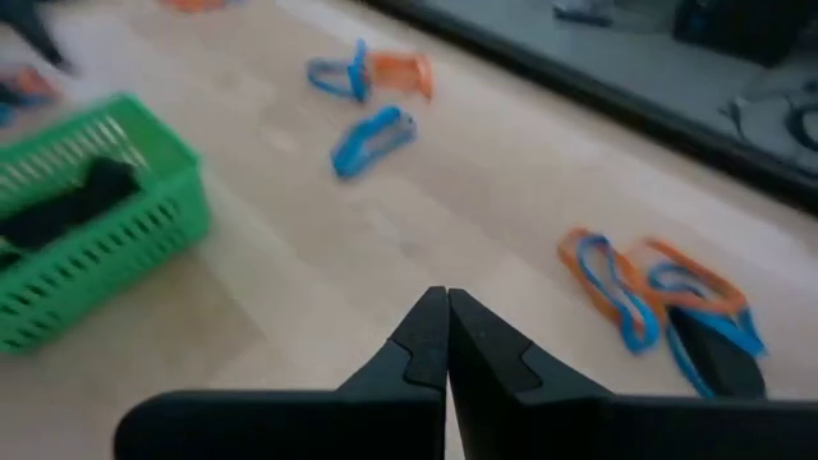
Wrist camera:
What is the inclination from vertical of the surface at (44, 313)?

roughly 10°

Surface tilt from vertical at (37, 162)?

roughly 10°

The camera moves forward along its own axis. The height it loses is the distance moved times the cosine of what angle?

roughly 38°

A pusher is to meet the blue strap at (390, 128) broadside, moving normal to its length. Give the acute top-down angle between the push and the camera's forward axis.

roughly 45°

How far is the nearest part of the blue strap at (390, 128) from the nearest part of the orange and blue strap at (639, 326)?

roughly 148 millimetres

